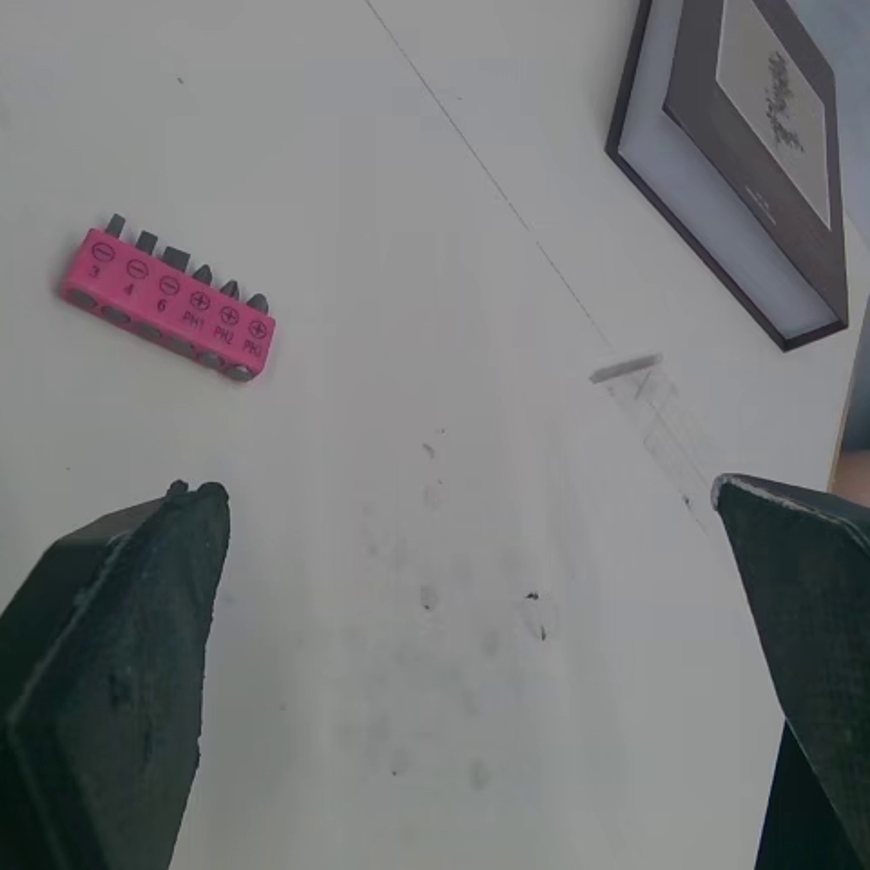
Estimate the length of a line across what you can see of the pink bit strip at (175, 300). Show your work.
True size ~ 4.7 cm
Edges: (77, 251), (271, 348)
Size in pixels = sqrt((271 - 77)**2 + (348 - 251)**2) = 217 px
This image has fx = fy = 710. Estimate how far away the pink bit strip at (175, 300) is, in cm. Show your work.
Distance from the camera = focal length * true size / size in pixels = 710 * 4.7 / 217 = 15.4 cm
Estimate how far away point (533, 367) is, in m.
0.24
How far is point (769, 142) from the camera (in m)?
0.40
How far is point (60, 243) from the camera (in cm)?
15.1
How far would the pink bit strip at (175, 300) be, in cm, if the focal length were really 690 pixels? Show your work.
Distance from the camera = focal length * true size / size in pixels = 690 * 4.7 / 217 = 14.9 cm
